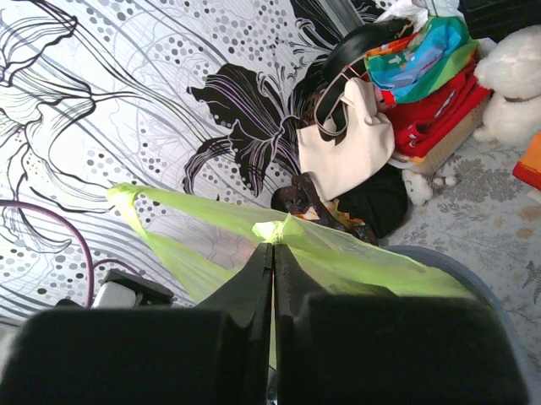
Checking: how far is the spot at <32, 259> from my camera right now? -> about 67.8cm
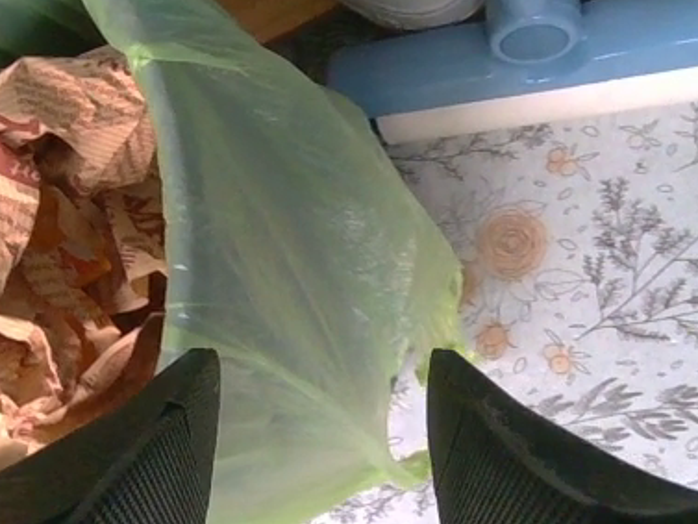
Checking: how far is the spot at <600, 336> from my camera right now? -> about 39.1cm
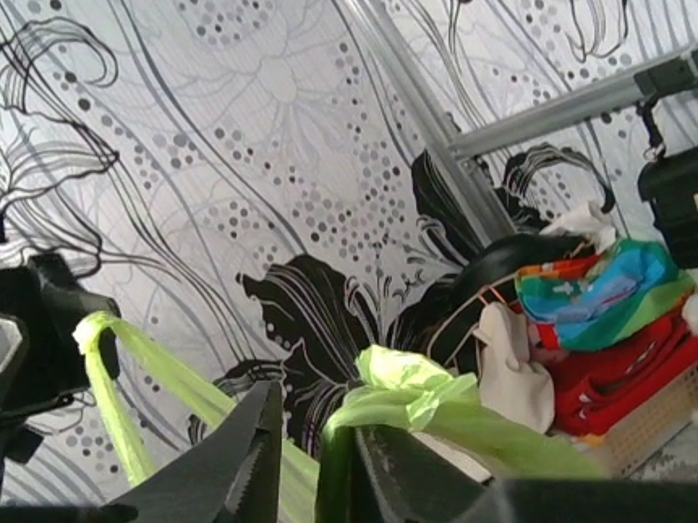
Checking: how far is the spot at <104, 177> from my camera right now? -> about 83.0cm
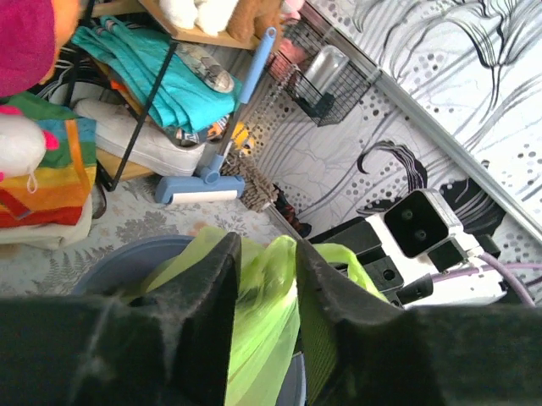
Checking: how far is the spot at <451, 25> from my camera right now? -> about 68.1cm
